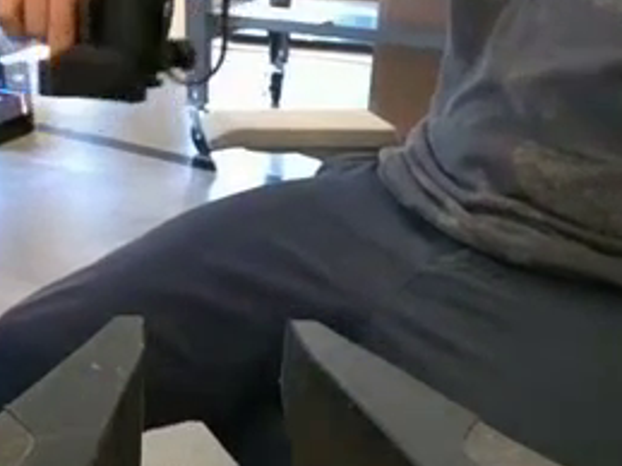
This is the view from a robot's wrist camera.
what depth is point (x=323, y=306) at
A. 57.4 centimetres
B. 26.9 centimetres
A

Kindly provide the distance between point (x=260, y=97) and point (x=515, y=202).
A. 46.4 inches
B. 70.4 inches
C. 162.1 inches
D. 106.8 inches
D

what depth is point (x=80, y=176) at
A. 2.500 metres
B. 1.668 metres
A

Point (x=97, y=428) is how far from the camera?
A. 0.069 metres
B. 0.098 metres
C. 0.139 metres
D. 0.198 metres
A

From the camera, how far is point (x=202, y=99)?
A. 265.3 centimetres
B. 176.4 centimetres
A

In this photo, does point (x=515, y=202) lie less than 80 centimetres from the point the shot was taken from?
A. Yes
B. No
A

